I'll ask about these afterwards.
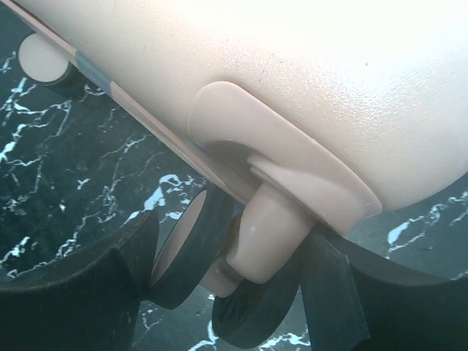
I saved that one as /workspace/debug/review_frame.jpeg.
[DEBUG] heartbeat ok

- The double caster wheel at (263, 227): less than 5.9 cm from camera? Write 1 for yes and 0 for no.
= 0
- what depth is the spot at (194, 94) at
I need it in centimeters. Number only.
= 10.4
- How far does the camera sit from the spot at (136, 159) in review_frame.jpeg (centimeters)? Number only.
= 33.5
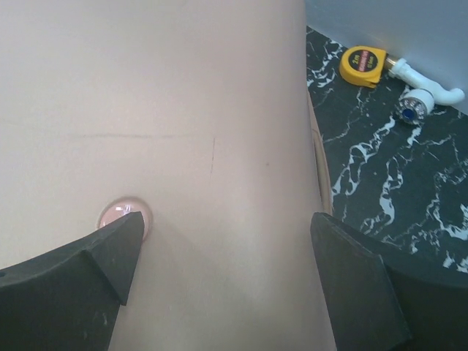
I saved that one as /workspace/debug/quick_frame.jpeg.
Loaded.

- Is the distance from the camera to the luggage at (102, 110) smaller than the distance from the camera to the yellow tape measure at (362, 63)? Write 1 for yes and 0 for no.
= 1
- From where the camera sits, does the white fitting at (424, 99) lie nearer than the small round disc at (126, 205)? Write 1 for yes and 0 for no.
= 0
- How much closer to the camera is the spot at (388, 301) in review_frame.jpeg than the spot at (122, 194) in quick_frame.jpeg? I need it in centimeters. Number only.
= 10.3
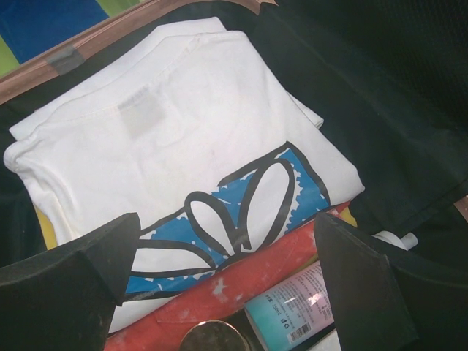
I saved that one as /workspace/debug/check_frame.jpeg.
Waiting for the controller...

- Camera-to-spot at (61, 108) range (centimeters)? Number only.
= 30.6
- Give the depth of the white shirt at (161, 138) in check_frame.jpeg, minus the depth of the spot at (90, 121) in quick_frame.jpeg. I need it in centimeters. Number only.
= 10.8
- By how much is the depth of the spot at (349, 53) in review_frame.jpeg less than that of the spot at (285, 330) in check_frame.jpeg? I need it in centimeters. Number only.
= 13.2
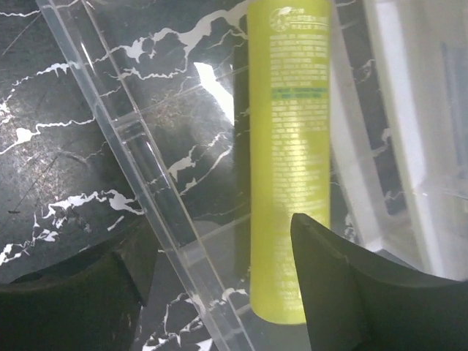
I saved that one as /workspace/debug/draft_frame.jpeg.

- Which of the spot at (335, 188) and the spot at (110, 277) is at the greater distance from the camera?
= spot at (335, 188)
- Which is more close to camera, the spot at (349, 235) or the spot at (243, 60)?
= spot at (243, 60)
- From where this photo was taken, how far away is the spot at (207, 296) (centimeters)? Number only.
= 20.3
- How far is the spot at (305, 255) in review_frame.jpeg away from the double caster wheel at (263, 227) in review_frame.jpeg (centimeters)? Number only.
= 2.3
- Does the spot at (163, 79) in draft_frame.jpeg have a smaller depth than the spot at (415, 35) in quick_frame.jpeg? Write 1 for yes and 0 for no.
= 1
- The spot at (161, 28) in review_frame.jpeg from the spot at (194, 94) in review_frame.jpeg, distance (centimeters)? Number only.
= 2.3
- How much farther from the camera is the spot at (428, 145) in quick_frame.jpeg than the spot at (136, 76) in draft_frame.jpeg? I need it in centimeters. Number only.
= 24.3
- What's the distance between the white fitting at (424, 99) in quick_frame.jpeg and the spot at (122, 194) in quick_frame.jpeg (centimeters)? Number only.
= 38.3
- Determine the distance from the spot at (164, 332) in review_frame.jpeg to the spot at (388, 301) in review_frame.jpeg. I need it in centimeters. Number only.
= 30.6
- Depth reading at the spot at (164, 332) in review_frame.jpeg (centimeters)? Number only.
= 31.7
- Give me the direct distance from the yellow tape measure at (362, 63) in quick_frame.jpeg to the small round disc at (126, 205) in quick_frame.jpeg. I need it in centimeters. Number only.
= 40.0
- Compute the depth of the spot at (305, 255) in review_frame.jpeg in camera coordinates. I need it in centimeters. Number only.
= 12.2
